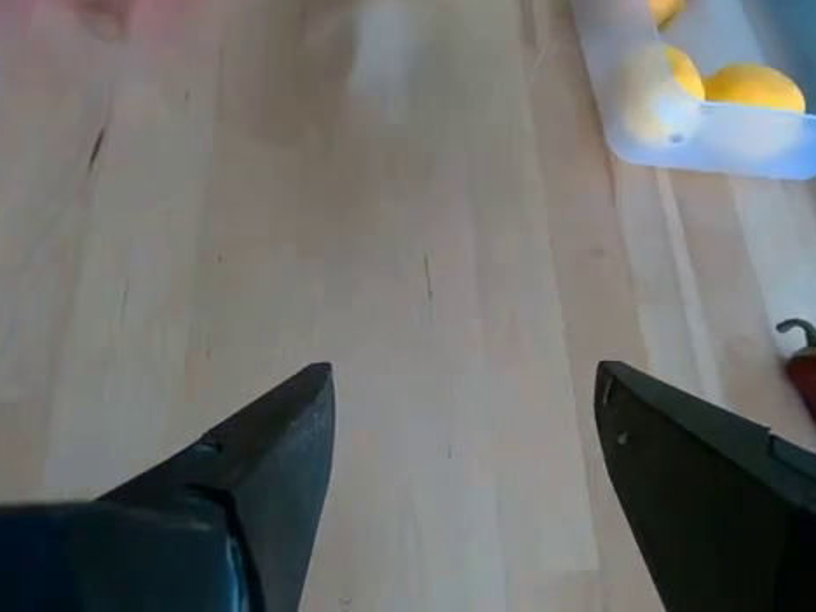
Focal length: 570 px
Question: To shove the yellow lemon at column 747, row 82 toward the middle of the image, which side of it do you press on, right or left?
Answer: Right.

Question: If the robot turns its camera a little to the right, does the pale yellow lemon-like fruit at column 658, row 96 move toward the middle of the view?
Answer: Yes.

